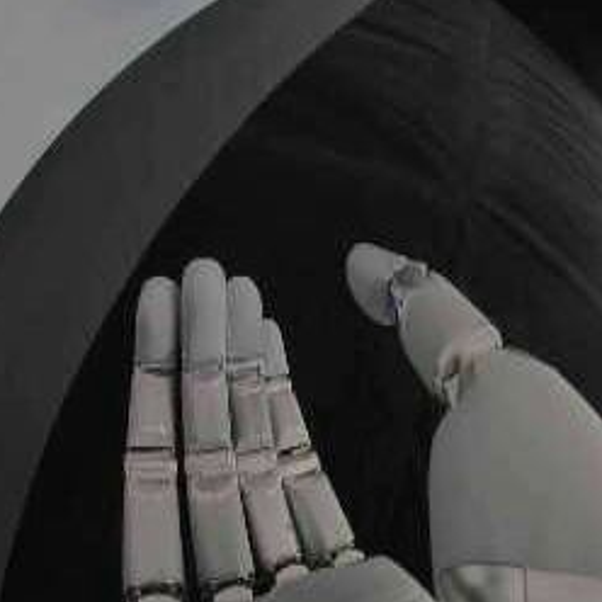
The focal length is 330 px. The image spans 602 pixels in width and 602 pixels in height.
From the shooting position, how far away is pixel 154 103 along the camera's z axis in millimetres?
213

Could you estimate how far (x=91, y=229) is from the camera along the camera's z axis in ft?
0.667

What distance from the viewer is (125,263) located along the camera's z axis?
0.259 m

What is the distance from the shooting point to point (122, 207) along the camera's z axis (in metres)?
0.230

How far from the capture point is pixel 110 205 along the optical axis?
0.705 ft

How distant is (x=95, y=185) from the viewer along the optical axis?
0.193 m
